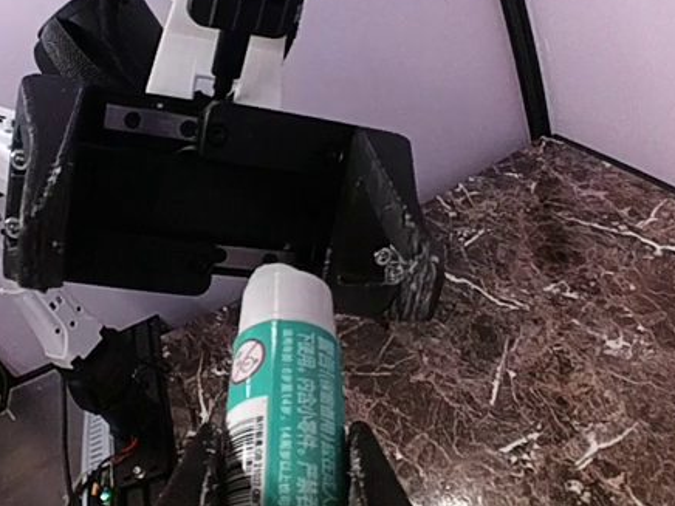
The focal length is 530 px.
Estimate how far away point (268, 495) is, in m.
0.073
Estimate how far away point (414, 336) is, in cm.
57.4
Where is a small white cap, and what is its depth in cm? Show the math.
Location: (280, 291)
Endpoints: (244, 298), (332, 299)
Size in pixels = √((332 − 244)² + (299 − 298)²) = 88 px
True size ≈ 1.9 cm
Depth = focal length × true size / size in pixels = 530 × 1.9 / 88 = 11.4 cm
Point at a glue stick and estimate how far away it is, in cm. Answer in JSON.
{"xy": [287, 488], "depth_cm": 7.4}
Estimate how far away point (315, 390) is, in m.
0.092
